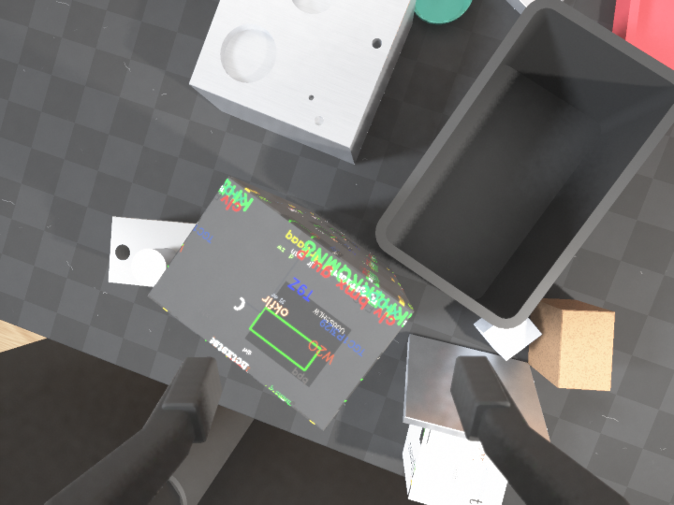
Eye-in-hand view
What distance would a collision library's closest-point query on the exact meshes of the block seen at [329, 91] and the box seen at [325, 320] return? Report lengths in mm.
64
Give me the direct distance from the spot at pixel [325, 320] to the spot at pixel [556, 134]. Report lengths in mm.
344
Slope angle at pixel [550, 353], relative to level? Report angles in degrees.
90
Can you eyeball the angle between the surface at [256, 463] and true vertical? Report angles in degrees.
0
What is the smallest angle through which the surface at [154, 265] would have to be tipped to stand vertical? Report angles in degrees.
90
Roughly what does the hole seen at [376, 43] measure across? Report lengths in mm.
9
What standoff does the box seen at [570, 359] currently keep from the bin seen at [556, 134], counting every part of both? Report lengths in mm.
36
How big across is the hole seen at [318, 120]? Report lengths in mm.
8
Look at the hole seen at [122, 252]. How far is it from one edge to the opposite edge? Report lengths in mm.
16
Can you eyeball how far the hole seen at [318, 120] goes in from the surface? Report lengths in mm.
3
